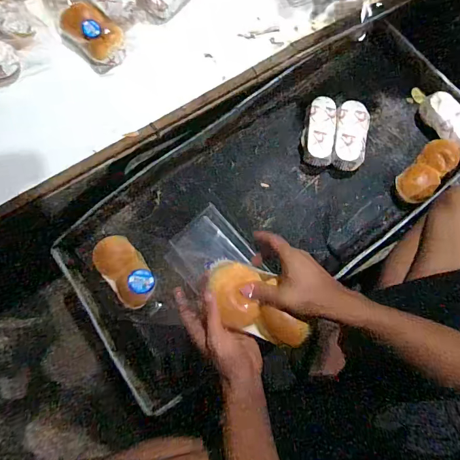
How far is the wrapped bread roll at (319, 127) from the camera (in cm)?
75.3
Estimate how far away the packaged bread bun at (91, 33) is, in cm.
68.5
